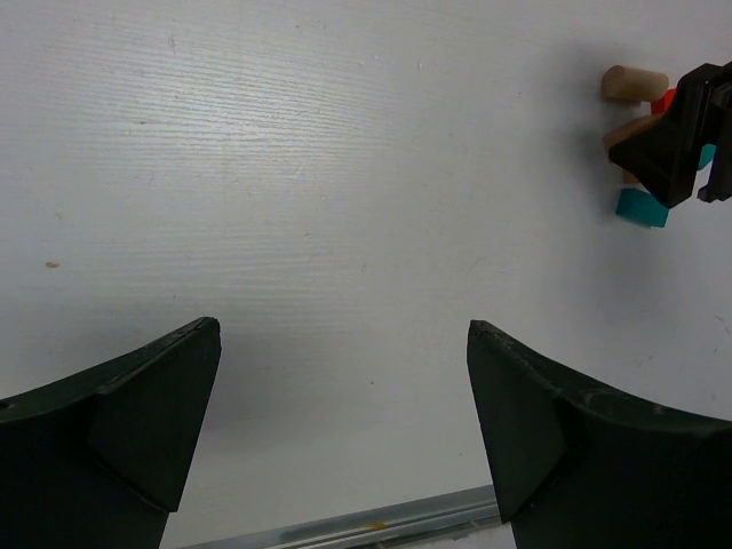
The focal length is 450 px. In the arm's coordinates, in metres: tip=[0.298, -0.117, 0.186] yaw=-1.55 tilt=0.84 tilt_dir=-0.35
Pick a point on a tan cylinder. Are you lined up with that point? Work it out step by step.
Tan cylinder: at (635, 84)
Spot straight below the gripper: (258, 275)
Error right in the picture ≈ 0.305 m
Error up in the picture ≈ 0.151 m
Picture right, in the arm's axes = (cos(yaw), sin(yaw)) = (cos(-1.55), sin(-1.55)) = (0.021, -1.000)
Picture up, in the arm's axes = (-sin(yaw), cos(yaw)) = (1.000, 0.021)
Move = error right × picture right + error up × picture up = 0.305 × (0.021, -1.000) + 0.151 × (1.000, 0.021) = (0.157, -0.302) m
Goal = tip + move = (0.298, -0.117) + (0.157, -0.302) = (0.455, -0.419) m
Distance to move = √(0.157² + (-0.302)²) = 0.340 m
Lined up (within 0.02 m)? 0.340 ≥ 0.02, so no
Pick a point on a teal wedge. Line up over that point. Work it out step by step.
Teal wedge: at (641, 208)
Spot straight below the gripper: (258, 275)
Error right in the picture ≈ 0.338 m
Error up in the picture ≈ 0.049 m
Picture right, in the arm's axes = (cos(yaw), sin(yaw)) = (cos(-1.55), sin(-1.55)) = (0.021, -1.000)
Picture up, in the arm's axes = (-sin(yaw), cos(yaw)) = (1.000, 0.021)
Move = error right × picture right + error up × picture up = 0.338 × (0.021, -1.000) + 0.049 × (1.000, 0.021) = (0.056, -0.337) m
Goal = tip + move = (0.298, -0.117) + (0.056, -0.337) = (0.354, -0.454) m
Distance to move = √(0.056² + (-0.337)²) = 0.342 m
Lined up before moving (within 0.02 m)? 0.342 ≥ 0.02, so no
